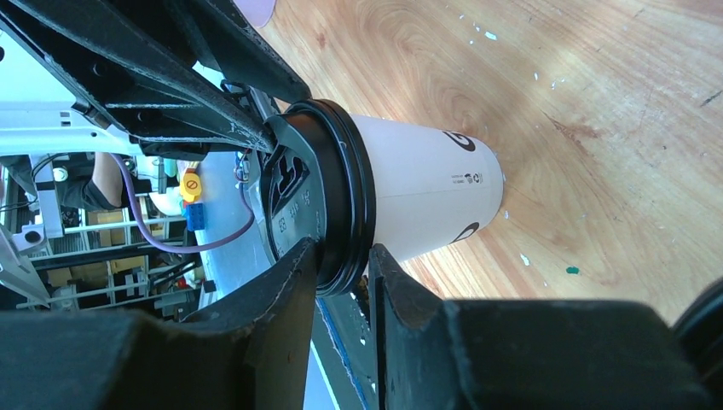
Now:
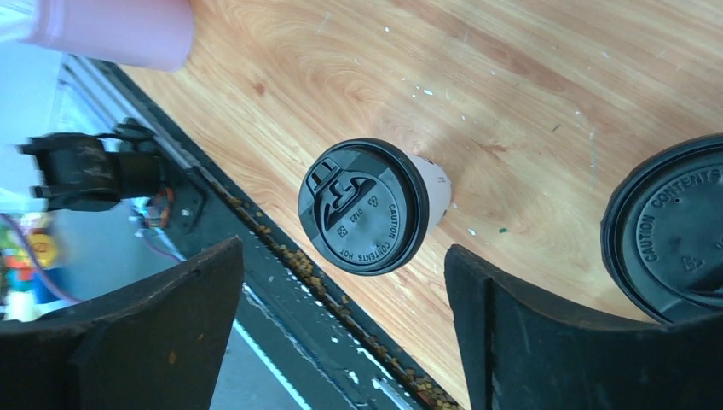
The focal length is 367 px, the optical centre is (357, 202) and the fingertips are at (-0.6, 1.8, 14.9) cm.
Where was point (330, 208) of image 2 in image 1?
[277, 191]
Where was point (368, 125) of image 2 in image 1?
[415, 86]
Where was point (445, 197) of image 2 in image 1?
[481, 201]
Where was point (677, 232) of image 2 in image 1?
out of view
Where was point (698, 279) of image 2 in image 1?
out of view
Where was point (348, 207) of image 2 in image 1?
[290, 195]
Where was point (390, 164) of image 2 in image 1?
[331, 143]
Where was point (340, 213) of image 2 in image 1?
[284, 201]
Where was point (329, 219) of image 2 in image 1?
[275, 204]
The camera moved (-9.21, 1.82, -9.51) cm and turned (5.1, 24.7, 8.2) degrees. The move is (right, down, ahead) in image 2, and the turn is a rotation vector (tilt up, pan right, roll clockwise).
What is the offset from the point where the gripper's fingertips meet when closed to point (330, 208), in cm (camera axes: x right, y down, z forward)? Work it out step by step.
Match in image 1: (277, 191)
Lens distortion: small
Corrected for the turn = (277, 191) rotated by (-5.1, -24.7, -8.2) degrees = (82, 253)
Shift in x = 82 - 330 = -248 px
Pixels from centre = 82 - 357 = -275 px
Depth = (focal length · move right - pixels from centre · move ahead) / shift = (367 · (-9.21) - (-275) · (-9.51)) / (-248) = (-3380.07 - 2615.25) / (-248) = -5995.32 / (-248) = 24.2 cm
Right of the camera = (x - centre x) · depth / focal length = (330 - 357) · 24.2 / 367 = -1.8 cm
Down from the camera = (y - centre y) · depth / focal length = (208 - 202) · 24.2 / 367 = 0.4 cm
Offset = (right, down, depth) - fingertips = (-1.8, 0.4, 24.2) - (-0.6, 1.8, 14.9) = (-1.2, -1.4, 9.3) cm
Between the fingers? no
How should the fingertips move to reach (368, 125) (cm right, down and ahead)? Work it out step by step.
Match in image 1: (415, 86)
Lens distortion: small
Corrected for the turn = (415, 86) rotated by (-5.1, -24.7, -8.2) degrees = (239, 122)
Shift in x = 239 - 368 = -129 px
Pixels from centre = 239 - 357 = -118 px
Depth = (focal length · move right - pixels from centre · move ahead) / shift = (367 · (-9.21) - (-118) · (-9.51)) / (-129) = (-3380.07 - 1122.18) / (-129) = -4502.25 / (-129) = 34.9 cm
Right of the camera = (x - centre x) · depth / focal length = (368 - 357) · 34.9 / 367 = 1.0 cm
Down from the camera = (y - centre y) · depth / focal length = (125 - 202) · 34.9 / 367 = -7.3 cm
Offset = (right, down, depth) - fingertips = (1.0, -7.3, 34.9) - (-0.6, 1.8, 14.9) = (1.6, -9.1, 20.0) cm
Between the fingers? no
